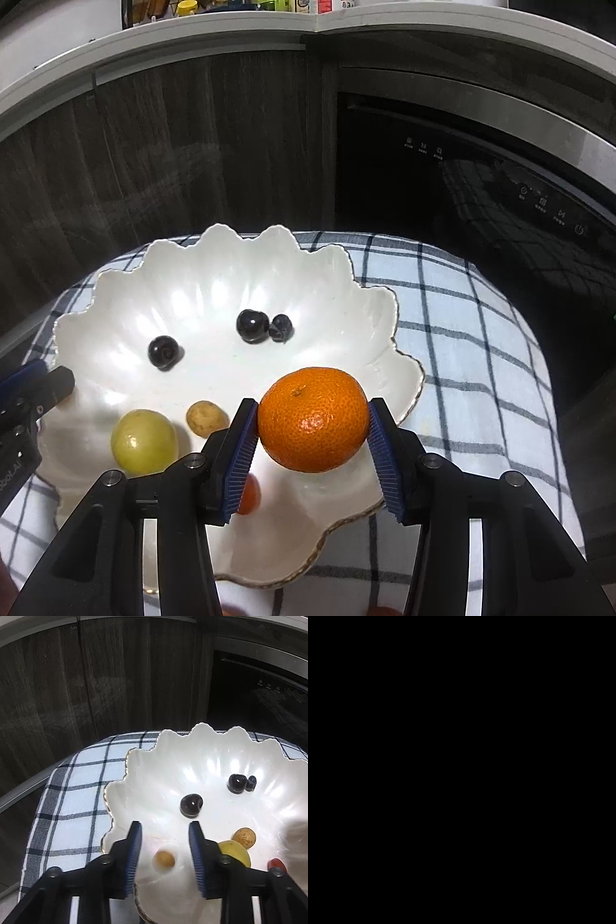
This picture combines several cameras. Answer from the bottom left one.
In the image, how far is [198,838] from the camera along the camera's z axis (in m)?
0.096

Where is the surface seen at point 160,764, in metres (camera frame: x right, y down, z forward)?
(0.009, -0.007, 0.241)

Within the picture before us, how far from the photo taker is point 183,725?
2.106ft

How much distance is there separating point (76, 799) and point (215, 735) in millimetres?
233

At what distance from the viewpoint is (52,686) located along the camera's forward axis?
0.964 ft

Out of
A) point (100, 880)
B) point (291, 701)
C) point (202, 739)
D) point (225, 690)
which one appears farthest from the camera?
point (225, 690)

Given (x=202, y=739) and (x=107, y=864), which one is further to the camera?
(x=202, y=739)

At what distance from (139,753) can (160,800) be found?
0.215 ft

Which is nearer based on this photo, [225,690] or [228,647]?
[228,647]

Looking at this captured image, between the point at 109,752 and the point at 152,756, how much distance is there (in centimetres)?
12.7

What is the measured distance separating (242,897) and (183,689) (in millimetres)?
584

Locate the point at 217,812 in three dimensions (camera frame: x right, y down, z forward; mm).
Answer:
(84, 56, 220)

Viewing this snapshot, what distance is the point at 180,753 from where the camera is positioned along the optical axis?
0.255 metres

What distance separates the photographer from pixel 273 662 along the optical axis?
0.329 meters

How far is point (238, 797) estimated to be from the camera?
0.773ft

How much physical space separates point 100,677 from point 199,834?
387mm

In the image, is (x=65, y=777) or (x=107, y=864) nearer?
(x=107, y=864)

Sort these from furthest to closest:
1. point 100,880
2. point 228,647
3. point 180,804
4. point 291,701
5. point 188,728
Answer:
1. point 188,728
2. point 228,647
3. point 291,701
4. point 180,804
5. point 100,880

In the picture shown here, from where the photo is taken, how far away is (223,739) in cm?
26.2

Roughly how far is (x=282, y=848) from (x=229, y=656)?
1.728 feet

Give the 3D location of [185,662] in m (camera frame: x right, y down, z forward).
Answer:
(0.090, -0.337, 0.475)

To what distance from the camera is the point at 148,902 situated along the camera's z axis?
0.104 m

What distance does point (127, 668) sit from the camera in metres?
0.381
